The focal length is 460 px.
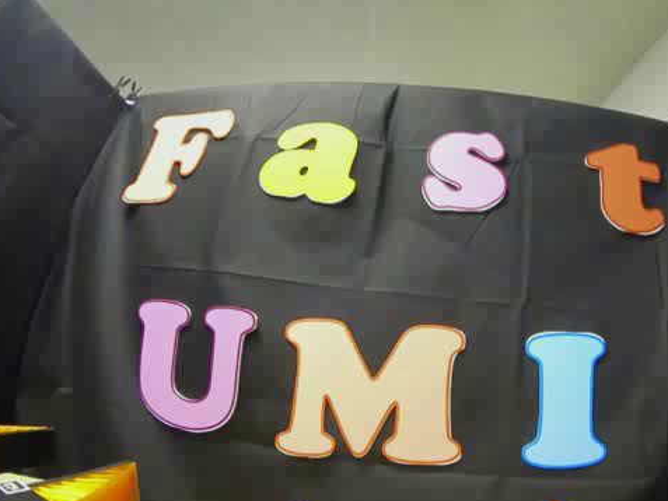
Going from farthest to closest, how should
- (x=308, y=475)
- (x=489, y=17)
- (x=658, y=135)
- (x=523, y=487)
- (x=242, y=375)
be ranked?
1. (x=489, y=17)
2. (x=658, y=135)
3. (x=242, y=375)
4. (x=308, y=475)
5. (x=523, y=487)

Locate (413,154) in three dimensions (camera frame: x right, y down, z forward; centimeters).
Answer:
(17.6, -25.7, 104.2)

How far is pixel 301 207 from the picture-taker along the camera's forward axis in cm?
101.2

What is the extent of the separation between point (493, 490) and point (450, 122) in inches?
36.57

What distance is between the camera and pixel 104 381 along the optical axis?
0.913 meters

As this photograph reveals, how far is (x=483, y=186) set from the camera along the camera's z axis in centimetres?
95.8

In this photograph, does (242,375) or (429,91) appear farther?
(429,91)

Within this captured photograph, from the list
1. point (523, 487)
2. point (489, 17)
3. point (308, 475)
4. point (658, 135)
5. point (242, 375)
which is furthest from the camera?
point (489, 17)

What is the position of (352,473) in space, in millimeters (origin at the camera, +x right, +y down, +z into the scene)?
(21, 440, 724)

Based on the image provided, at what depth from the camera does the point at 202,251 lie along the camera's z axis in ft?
3.292

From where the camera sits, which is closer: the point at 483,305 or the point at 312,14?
the point at 483,305

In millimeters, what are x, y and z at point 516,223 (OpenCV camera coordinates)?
(368, -75, 898)

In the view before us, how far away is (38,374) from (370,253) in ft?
2.974

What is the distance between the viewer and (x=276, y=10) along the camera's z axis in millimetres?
2118

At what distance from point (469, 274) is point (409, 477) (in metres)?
0.447

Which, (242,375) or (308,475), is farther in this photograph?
(242,375)

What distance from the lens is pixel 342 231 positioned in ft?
3.181

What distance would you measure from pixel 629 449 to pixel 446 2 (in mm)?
2345

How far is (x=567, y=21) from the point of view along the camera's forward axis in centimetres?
195.1

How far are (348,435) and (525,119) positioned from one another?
92.4cm

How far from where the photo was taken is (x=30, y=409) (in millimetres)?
938

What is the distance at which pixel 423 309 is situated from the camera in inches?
33.03

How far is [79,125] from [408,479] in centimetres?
136.7
